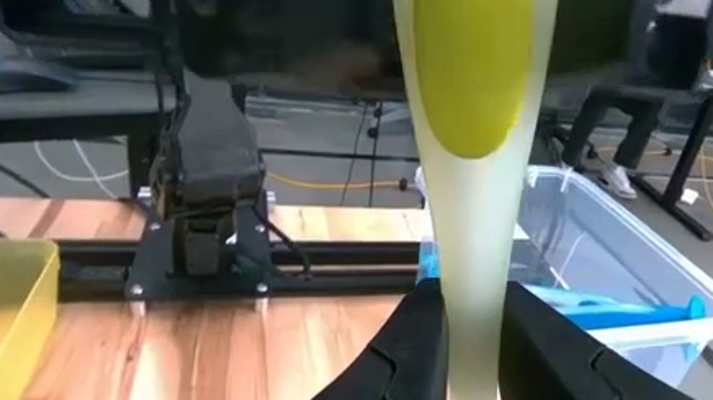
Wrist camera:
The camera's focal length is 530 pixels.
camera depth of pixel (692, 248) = 101 in
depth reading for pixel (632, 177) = 127 in
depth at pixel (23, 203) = 25 in
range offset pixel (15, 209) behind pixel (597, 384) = 22 in
